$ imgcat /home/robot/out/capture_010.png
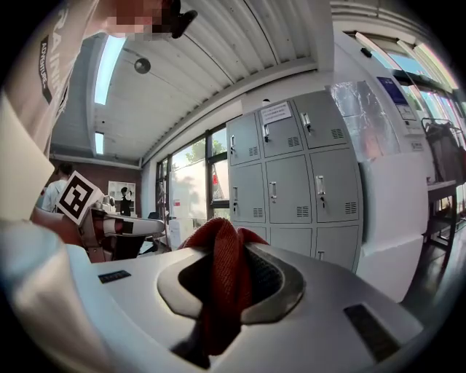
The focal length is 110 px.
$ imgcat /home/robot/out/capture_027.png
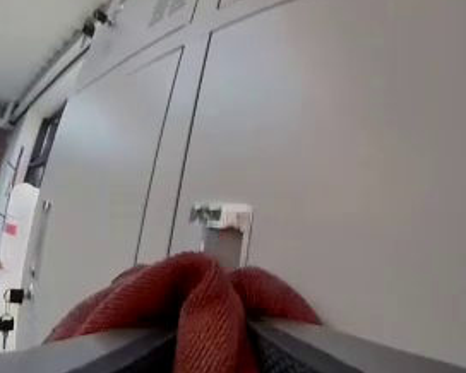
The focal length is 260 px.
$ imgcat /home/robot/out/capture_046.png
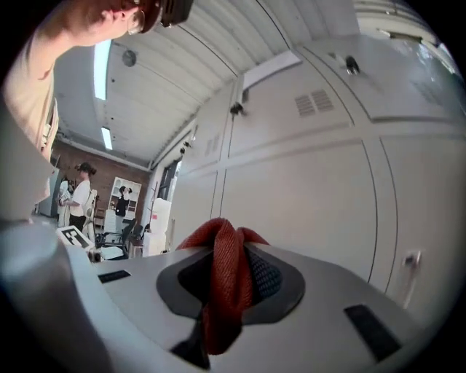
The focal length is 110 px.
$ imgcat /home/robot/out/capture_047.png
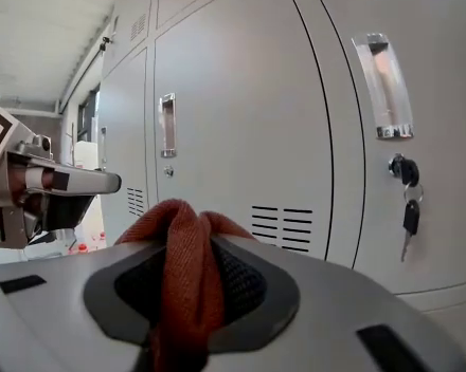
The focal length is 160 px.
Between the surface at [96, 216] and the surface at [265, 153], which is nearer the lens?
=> The surface at [265, 153]
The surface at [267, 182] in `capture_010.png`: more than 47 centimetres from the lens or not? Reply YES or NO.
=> YES
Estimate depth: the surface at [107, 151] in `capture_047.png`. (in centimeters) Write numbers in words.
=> Thirty-five centimetres
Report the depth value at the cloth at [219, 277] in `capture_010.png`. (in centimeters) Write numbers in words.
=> Seven centimetres
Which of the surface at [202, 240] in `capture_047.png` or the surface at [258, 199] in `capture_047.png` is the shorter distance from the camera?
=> The surface at [202, 240] in `capture_047.png`
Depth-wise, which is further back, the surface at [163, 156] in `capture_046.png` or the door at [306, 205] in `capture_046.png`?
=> The surface at [163, 156] in `capture_046.png`
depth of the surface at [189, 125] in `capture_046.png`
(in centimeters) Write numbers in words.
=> One hundred seventy-nine centimetres
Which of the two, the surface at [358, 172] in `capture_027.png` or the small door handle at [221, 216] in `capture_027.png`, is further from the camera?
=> The small door handle at [221, 216] in `capture_027.png`
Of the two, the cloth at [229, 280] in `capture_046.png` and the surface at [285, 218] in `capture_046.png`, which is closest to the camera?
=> The cloth at [229, 280] in `capture_046.png`
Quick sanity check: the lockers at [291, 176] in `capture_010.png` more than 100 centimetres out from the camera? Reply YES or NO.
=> NO
